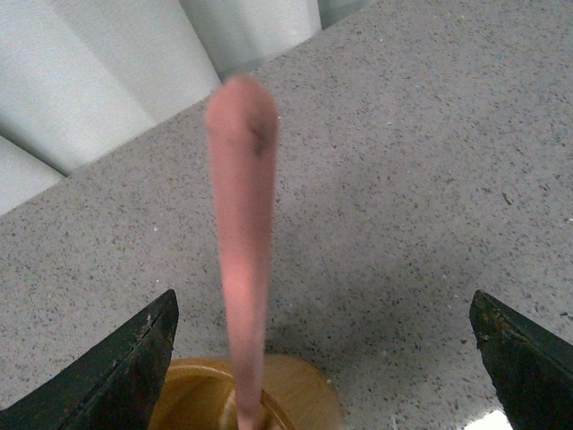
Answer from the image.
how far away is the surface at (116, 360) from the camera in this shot 2.8 inches.
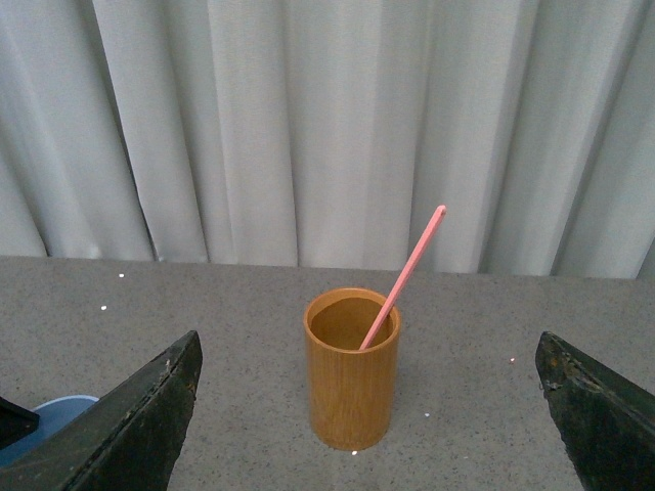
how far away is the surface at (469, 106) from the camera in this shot 20.4 inches.
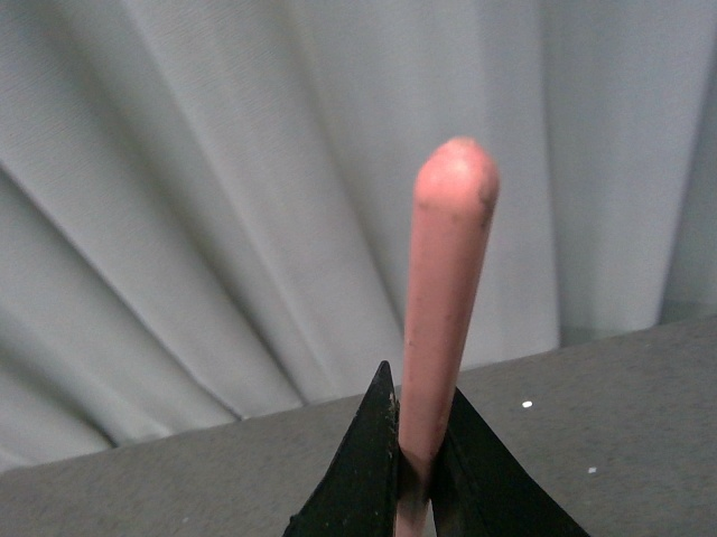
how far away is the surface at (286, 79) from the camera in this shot 11.4 inches.
